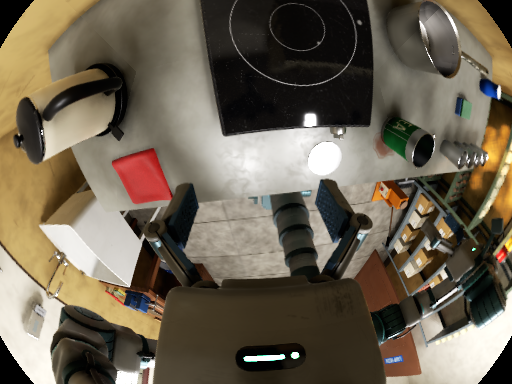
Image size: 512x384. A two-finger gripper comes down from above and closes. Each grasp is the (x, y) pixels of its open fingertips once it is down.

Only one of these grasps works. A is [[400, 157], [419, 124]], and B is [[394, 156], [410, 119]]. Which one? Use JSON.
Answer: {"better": "A", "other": "slips"}

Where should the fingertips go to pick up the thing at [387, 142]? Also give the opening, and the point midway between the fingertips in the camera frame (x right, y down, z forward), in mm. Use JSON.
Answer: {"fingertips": [[401, 159], [417, 123]], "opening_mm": 90, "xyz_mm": [330, -107, 267]}

